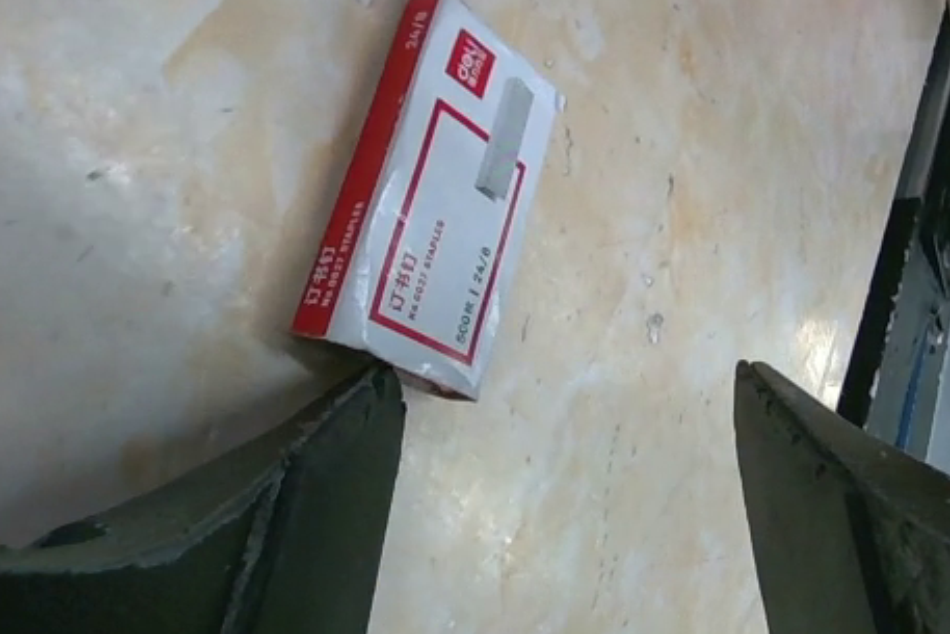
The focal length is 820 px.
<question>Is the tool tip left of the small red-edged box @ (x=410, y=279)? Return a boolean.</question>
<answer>False</answer>
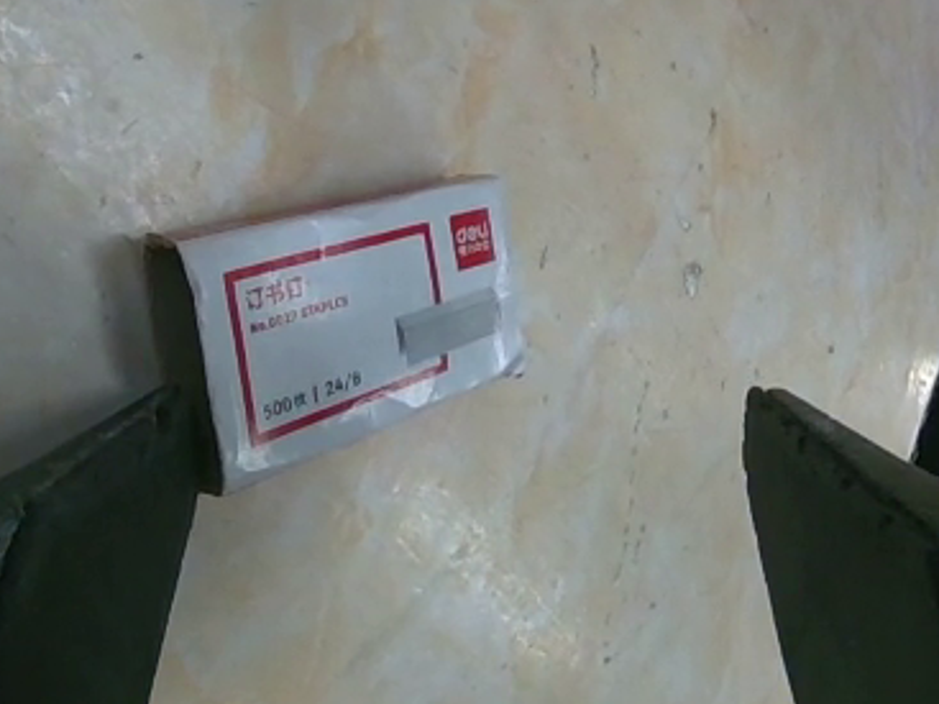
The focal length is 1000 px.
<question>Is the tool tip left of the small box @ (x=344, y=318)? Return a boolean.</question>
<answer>False</answer>
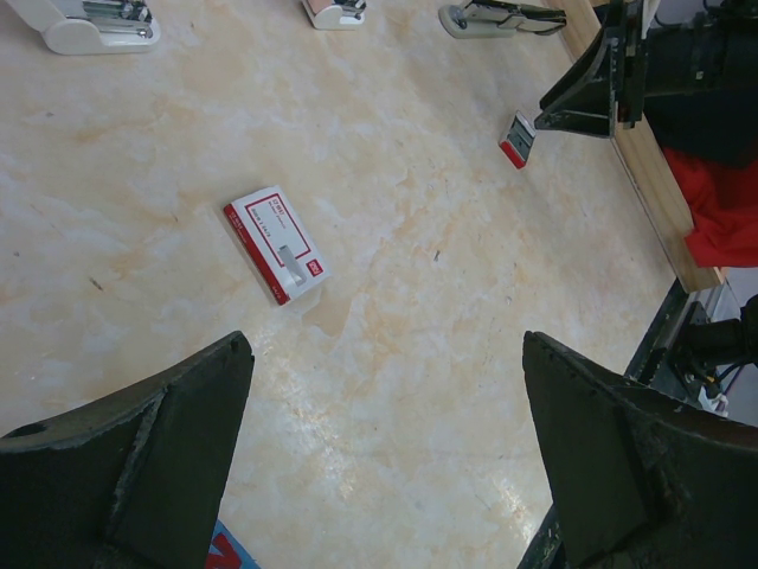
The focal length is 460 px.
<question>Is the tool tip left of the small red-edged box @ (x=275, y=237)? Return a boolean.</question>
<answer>False</answer>
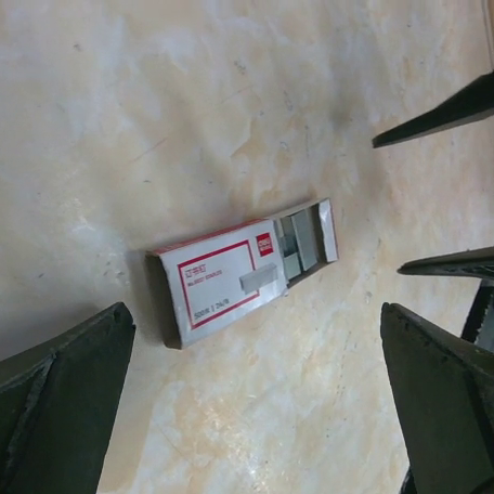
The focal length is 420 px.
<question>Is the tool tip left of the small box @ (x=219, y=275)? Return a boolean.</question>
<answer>False</answer>
